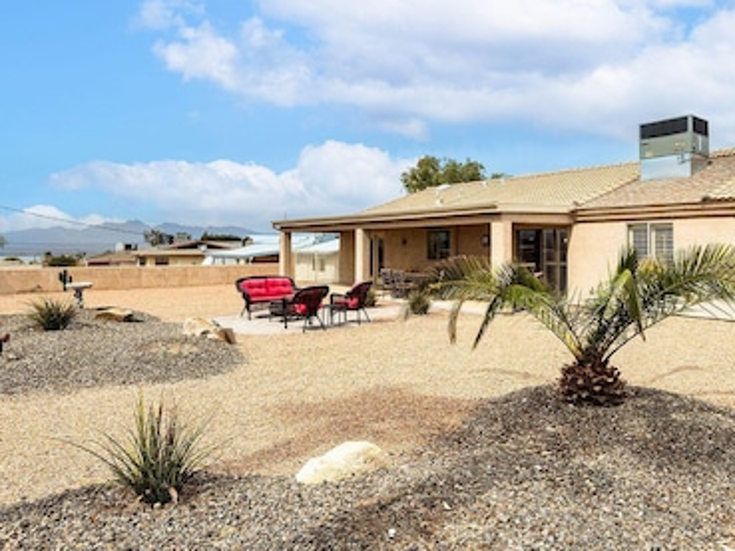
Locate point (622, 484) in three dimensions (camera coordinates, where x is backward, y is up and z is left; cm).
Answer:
(-470, -156, -192)

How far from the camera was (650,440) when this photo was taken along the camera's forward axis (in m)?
5.46

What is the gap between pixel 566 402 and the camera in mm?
6360

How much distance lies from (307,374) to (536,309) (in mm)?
4605

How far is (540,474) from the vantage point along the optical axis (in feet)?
16.0

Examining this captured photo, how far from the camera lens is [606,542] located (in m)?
3.95

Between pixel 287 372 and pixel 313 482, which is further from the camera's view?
pixel 287 372

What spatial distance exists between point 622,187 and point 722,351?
8723mm

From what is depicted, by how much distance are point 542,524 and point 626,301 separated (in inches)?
88.8

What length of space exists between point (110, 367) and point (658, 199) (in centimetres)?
1300

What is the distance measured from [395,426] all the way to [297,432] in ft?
3.47

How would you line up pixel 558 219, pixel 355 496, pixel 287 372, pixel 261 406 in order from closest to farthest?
pixel 355 496 → pixel 261 406 → pixel 287 372 → pixel 558 219

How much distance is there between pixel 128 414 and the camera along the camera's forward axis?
25.8ft

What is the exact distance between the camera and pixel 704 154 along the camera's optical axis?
58.3 feet

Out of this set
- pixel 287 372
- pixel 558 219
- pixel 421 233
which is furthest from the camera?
pixel 421 233

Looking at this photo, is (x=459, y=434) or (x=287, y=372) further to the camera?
(x=287, y=372)

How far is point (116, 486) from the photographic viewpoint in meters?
4.99

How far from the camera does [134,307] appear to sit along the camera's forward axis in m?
21.6

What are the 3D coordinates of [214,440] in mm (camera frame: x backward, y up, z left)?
(-6772, -1691, 1558)

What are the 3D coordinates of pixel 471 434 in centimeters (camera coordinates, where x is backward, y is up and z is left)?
(-609, -152, -101)

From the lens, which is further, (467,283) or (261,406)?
(261,406)

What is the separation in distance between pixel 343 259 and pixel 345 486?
23.6 m

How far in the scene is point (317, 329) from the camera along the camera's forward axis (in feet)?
47.3
